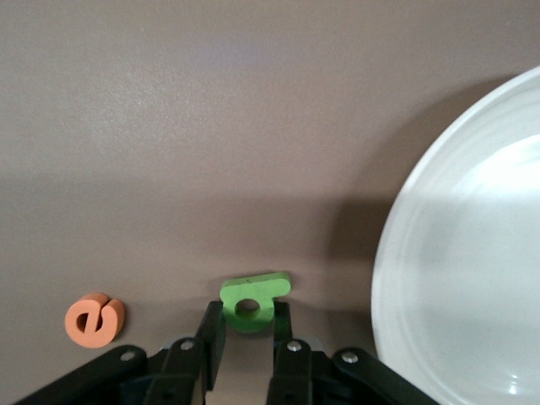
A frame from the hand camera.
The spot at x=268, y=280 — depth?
150 millimeters
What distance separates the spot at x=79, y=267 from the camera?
162 millimeters
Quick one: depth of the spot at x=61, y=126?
154 millimeters
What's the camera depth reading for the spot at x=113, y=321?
157 millimeters
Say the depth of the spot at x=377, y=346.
136 millimeters
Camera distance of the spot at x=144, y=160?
155 millimeters
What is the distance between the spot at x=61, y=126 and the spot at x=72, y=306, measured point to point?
86 millimeters
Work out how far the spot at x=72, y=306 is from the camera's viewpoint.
156 millimeters
